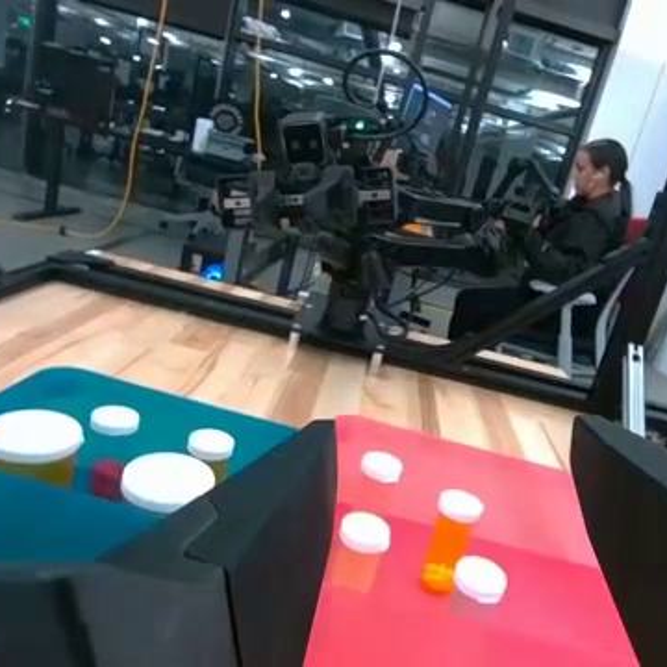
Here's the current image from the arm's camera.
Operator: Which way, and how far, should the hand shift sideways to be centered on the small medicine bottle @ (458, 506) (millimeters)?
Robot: Right: 28 millimeters
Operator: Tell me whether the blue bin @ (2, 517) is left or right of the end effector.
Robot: Left
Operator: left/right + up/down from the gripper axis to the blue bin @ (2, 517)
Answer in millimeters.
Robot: Left: 202 millimeters and down: 124 millimeters
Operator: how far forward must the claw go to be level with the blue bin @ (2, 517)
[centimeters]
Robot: About 14.4 centimeters
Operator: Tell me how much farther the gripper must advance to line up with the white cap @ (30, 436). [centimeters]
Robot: About 17.2 centimeters
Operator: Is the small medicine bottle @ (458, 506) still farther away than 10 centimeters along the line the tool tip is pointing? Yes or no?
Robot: Yes
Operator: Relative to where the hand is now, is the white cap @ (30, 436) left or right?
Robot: Left
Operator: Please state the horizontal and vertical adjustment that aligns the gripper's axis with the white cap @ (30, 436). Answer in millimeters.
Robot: Left: 197 millimeters and down: 94 millimeters
